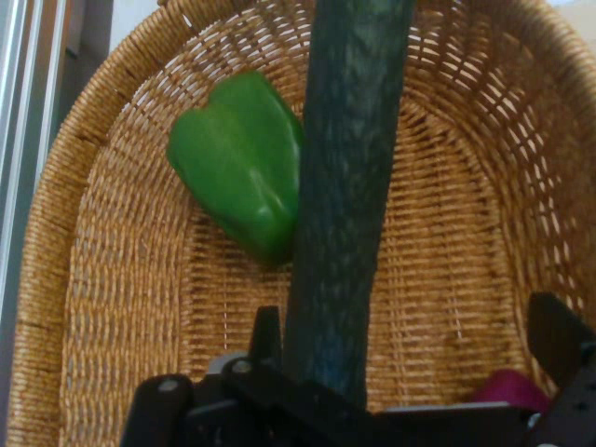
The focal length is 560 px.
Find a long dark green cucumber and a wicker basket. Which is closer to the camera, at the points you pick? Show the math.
Long dark green cucumber: pixel (358, 42), depth ≈ 20.5 cm
Wicker basket: pixel (137, 291), depth ≈ 31.3 cm
Depths: 20.5 < 31.3
Answer: long dark green cucumber
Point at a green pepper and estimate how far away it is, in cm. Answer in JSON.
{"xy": [235, 148], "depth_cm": 25.3}
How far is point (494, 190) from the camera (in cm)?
26.7
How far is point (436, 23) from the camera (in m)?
0.267
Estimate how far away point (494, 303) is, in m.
0.255
